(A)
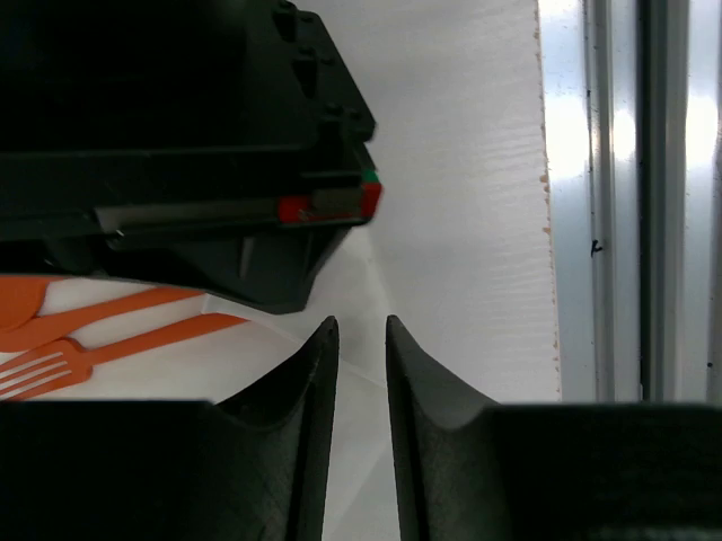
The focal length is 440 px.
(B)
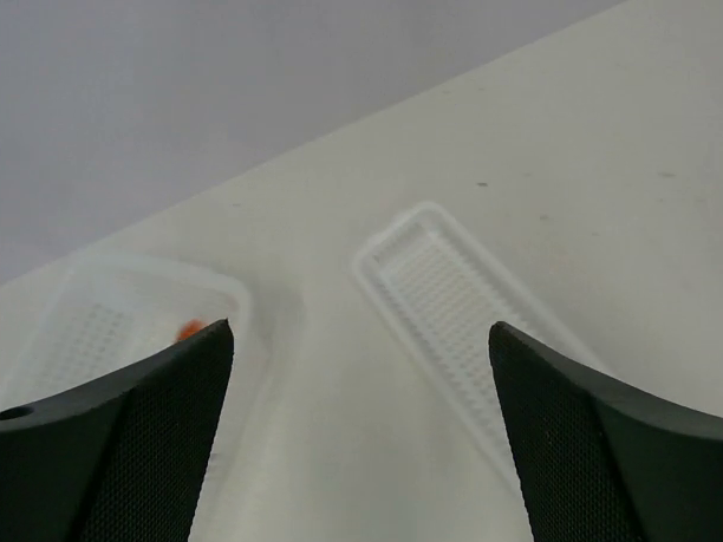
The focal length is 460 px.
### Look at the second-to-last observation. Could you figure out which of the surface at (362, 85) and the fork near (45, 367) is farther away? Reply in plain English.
It would be the fork near (45, 367).

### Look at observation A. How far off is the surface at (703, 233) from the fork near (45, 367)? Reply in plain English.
It's about 0.284 m.

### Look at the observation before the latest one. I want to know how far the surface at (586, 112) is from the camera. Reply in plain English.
The depth is 0.158 m.

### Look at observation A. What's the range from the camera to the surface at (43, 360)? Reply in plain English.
The camera is 0.203 m from the surface at (43, 360).

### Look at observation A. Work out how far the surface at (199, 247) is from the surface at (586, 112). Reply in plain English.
~0.139 m

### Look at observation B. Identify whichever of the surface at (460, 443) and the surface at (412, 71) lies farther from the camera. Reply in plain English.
The surface at (412, 71), I'd say.

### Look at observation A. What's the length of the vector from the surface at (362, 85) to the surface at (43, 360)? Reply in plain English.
Close to 0.192 m.

